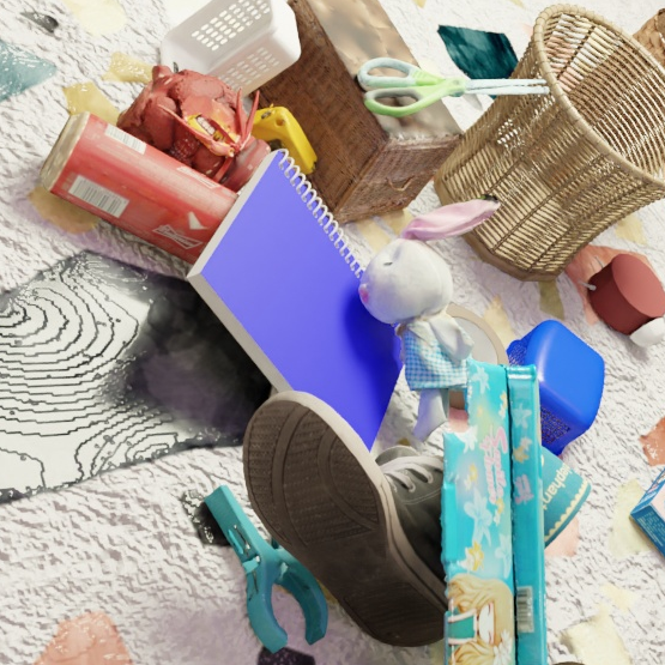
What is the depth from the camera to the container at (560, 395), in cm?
103.7
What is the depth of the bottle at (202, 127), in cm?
88.6
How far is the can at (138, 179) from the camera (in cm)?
84.6
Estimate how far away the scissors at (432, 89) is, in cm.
96.0
